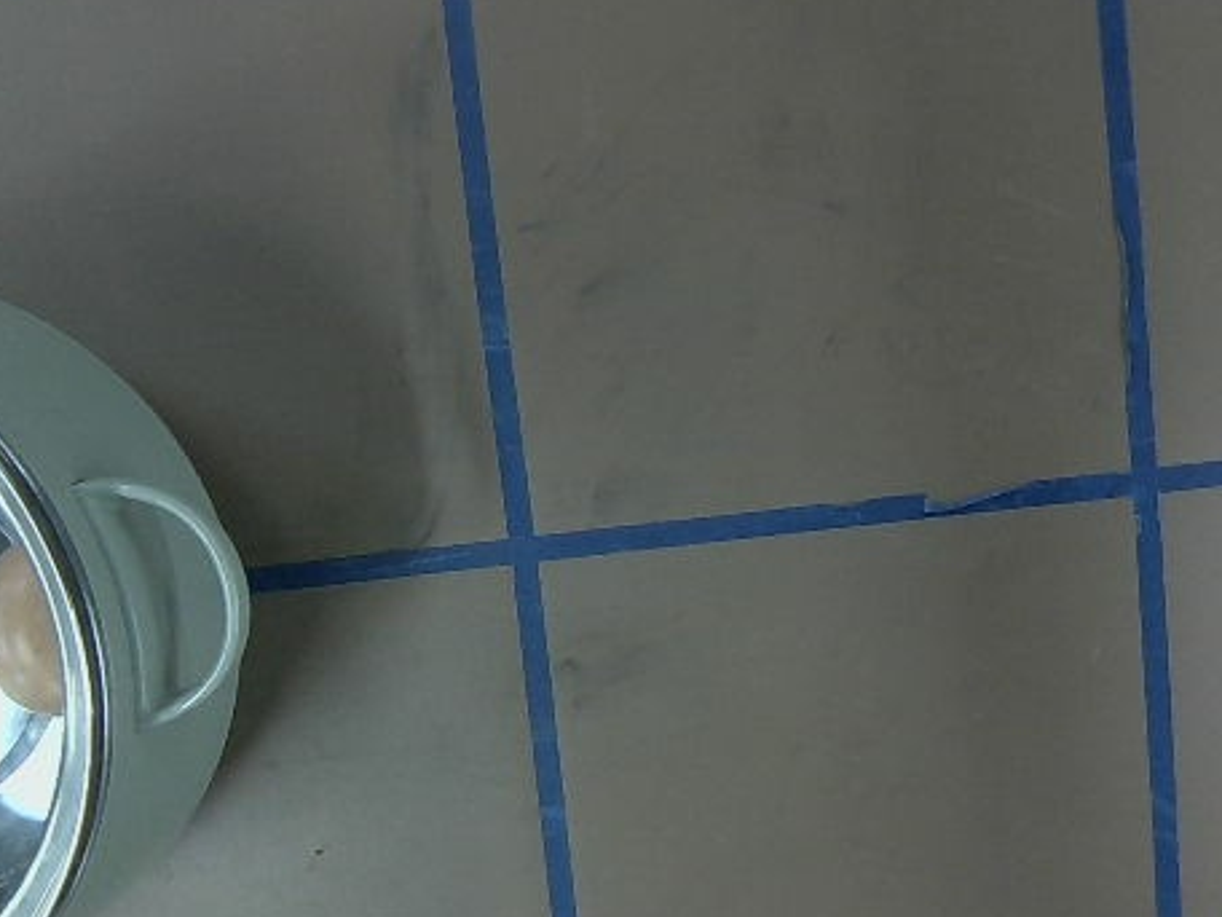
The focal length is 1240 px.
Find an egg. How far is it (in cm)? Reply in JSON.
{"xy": [14, 628], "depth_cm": 38.9}
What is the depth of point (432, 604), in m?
0.473
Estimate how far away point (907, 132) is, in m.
0.454
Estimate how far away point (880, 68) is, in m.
0.452
